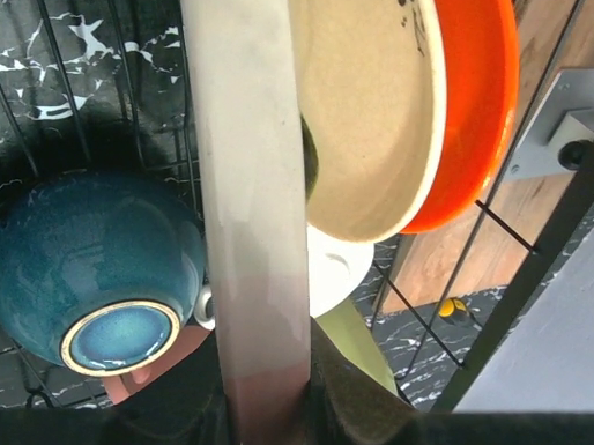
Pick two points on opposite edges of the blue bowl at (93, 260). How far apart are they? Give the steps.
Real span: about 10.6 cm
Edge pixels: (92, 171), (92, 375)
Span in pixels = 375 - 171 = 204 px
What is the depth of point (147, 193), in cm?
26.0
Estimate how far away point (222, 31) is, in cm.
7.8
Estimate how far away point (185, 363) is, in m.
0.102
